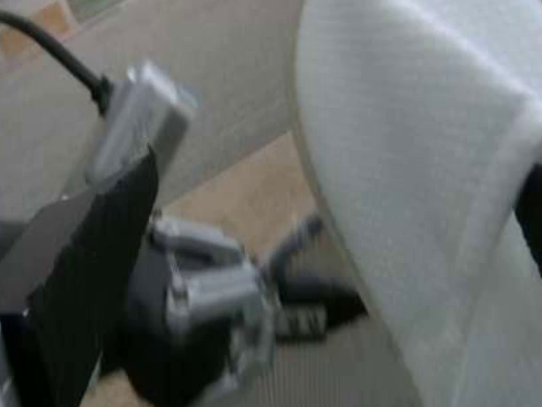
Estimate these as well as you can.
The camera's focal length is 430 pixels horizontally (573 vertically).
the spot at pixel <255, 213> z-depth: 86 centimetres
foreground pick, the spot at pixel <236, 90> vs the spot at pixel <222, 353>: the spot at pixel <222, 353>
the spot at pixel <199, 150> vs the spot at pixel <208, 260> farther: the spot at pixel <199, 150>
